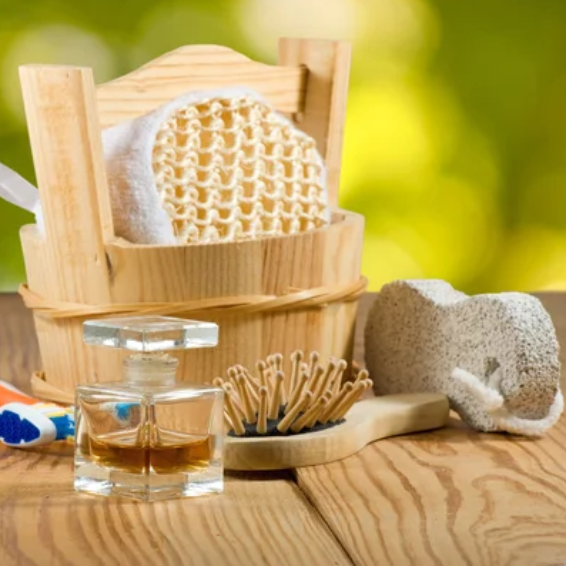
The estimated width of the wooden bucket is nineteen centimetres.
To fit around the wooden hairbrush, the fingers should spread six centimetres.
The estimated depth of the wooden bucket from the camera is one hundred thirteen centimetres.
